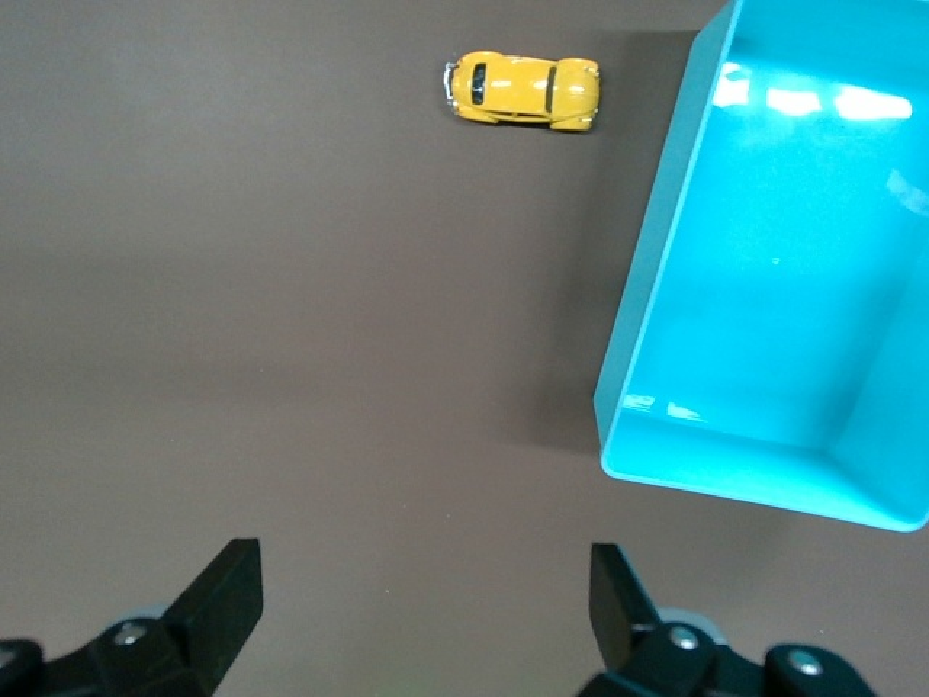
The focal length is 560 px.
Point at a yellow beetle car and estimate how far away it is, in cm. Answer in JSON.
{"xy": [491, 87], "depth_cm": 39.2}
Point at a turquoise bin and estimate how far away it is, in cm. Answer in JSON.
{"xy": [765, 373], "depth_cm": 47.3}
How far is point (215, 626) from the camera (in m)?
0.122
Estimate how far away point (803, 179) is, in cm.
42.3
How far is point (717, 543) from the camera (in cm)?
53.1
